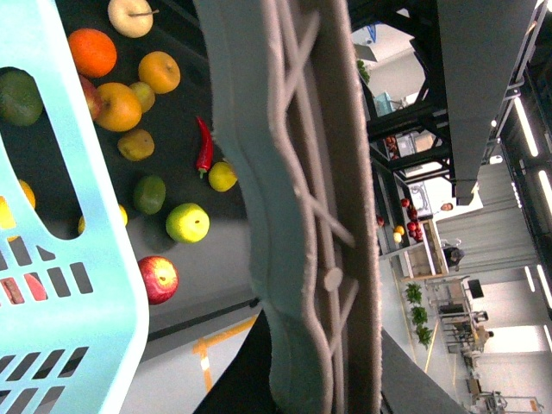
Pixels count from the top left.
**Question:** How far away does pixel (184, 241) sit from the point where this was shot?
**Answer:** Looks like 65.3 cm.

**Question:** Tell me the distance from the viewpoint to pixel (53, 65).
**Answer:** 18.5 cm from the camera.

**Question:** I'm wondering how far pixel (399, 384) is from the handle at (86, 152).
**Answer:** It's about 19.7 cm.

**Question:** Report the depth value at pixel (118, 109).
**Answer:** That's 56.3 cm.

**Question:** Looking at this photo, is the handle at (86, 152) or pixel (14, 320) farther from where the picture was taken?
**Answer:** The farther one is pixel (14, 320).

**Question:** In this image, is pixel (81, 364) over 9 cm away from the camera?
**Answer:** yes

